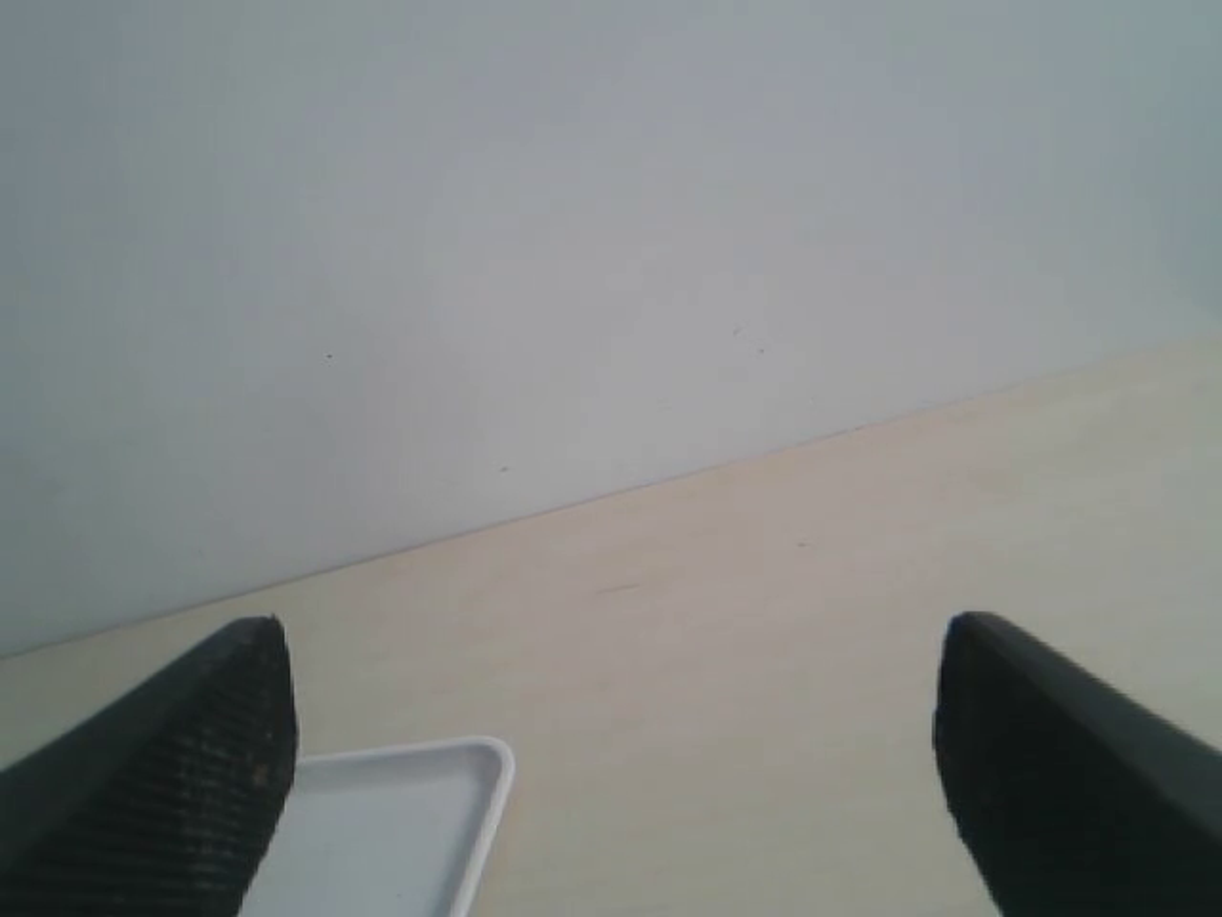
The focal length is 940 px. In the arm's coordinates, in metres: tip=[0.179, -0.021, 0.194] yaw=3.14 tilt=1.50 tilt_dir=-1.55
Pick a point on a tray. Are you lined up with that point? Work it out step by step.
Tray: pixel (400, 831)
Going straight down, the gripper lands: below the picture
Error right in the picture ≈ -0.169 m
Error up in the picture ≈ 0.231 m
Picture right, in the arm's axes = (cos(yaw), sin(yaw)) = (cos(3.14), sin(3.14)) = (-1.000, 0.002)
Picture up, in the arm's axes = (-sin(yaw), cos(yaw)) = (-0.002, -1.000)
Move = error right × picture right + error up × picture up = -0.169 × (-1.000, 0.002) + 0.231 × (-0.002, -1.000) = (0.169, -0.231) m
New position = tip + move = (0.179, -0.021) + (0.169, -0.231) = (0.348, -0.252) m
Distance to move = √(0.169² + (-0.231)²) = 0.286 m
Lined up (within 0.02 m)? 0.286 ≥ 0.02, so no
